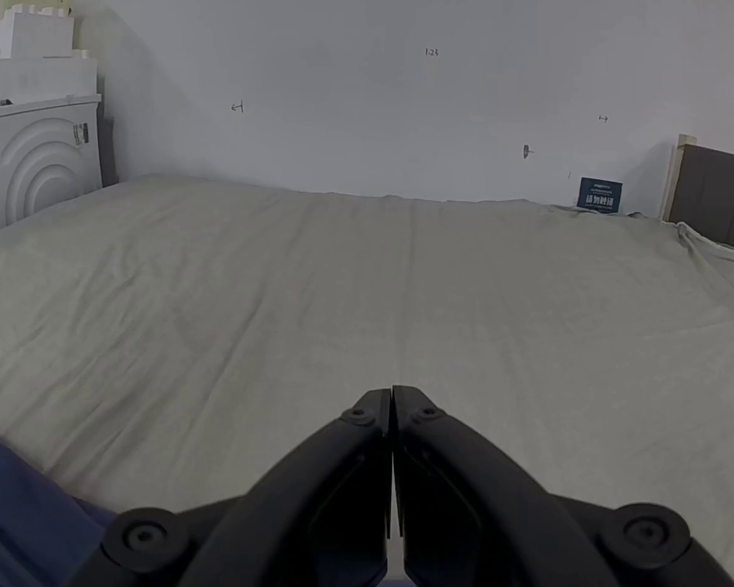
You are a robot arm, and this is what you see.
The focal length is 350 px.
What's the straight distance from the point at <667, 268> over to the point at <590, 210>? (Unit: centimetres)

~55.6cm

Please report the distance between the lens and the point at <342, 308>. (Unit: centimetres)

Close to 46.5cm.

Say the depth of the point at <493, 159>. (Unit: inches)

About 40.1in from the camera.

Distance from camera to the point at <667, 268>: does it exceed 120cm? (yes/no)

no

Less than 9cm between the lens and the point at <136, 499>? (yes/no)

no

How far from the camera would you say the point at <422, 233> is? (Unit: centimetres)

It's 73.5cm away.

